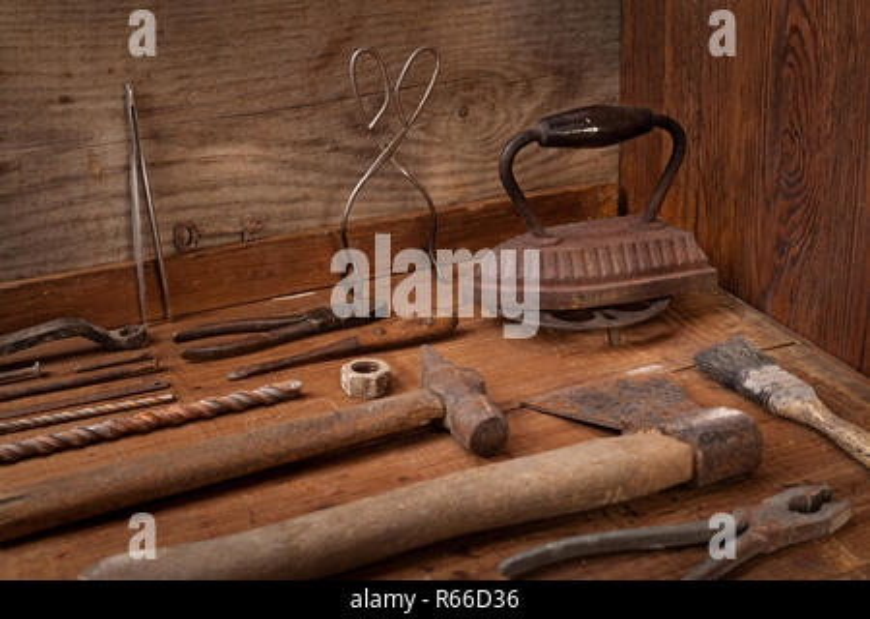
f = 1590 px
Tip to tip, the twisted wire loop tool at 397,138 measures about 0.145 m.
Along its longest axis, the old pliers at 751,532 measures 0.176 m.
